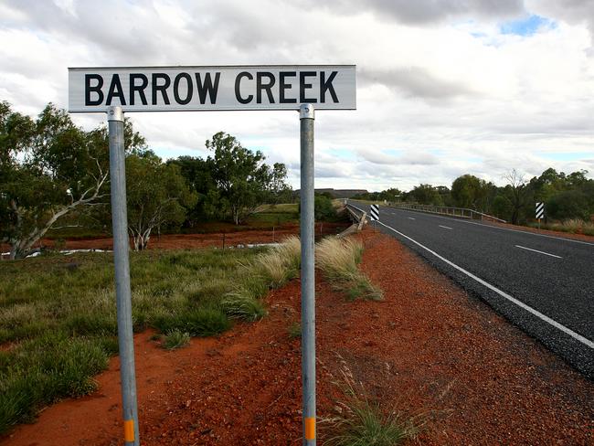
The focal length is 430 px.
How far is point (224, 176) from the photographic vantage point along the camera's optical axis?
4947 centimetres

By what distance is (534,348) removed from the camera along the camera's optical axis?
5020 mm

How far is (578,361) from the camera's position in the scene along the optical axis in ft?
15.1

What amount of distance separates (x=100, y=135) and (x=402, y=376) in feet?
68.4

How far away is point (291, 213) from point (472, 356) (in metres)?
60.5

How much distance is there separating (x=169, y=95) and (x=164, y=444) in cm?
264

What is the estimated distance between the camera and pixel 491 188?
6706 centimetres

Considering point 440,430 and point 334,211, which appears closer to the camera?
point 440,430

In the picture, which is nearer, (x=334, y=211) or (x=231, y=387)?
(x=231, y=387)

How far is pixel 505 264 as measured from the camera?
11.1 meters

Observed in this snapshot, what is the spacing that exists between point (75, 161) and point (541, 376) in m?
21.5

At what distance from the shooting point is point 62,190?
19.8 meters

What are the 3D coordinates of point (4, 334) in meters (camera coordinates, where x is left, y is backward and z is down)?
(4.23, -6.21, 1.60)

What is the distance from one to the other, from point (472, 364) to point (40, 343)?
17.1 ft

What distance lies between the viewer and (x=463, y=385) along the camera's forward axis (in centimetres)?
405

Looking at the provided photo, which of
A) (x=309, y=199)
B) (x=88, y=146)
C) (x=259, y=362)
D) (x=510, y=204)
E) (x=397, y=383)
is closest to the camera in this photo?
(x=309, y=199)

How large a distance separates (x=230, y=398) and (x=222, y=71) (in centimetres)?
299

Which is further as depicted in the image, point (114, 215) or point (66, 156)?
point (66, 156)

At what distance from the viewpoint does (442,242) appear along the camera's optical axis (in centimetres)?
1662

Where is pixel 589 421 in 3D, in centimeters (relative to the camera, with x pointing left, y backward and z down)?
(-230, -338, 156)

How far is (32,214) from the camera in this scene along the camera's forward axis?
20.2 meters

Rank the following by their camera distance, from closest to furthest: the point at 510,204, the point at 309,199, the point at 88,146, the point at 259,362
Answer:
the point at 309,199 → the point at 259,362 → the point at 88,146 → the point at 510,204

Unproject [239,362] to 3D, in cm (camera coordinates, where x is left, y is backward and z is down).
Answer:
(66, -499, 162)
